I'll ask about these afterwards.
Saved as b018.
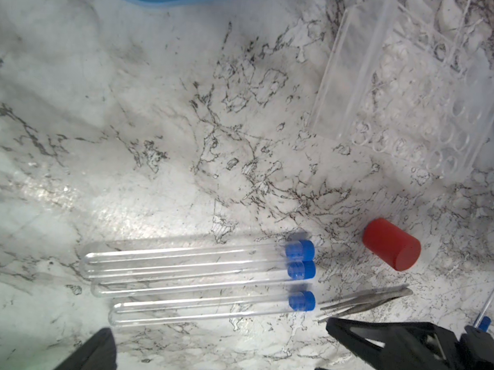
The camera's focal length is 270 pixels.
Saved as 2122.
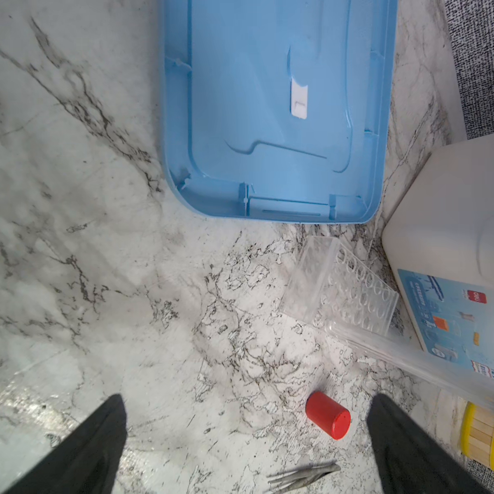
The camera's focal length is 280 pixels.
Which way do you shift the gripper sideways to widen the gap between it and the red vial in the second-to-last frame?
left
